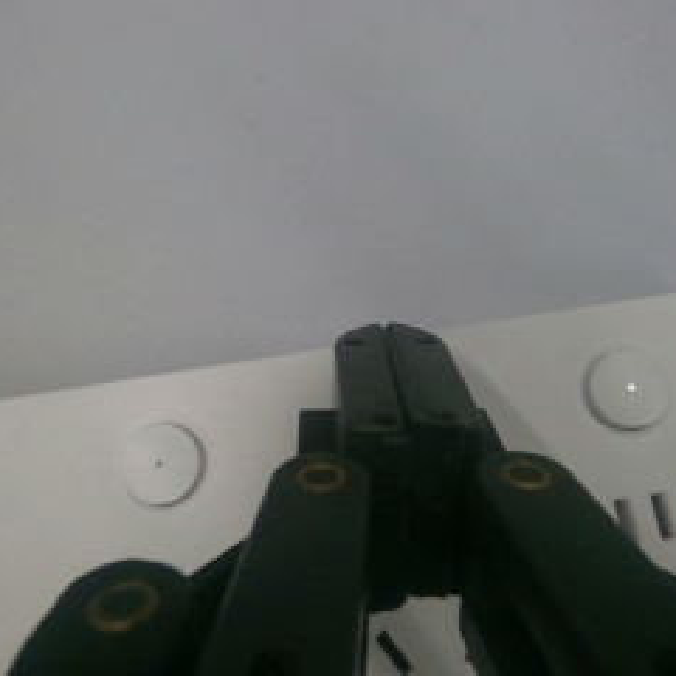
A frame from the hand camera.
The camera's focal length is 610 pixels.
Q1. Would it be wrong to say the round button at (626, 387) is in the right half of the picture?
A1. no

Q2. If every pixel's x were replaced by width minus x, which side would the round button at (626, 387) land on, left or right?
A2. left

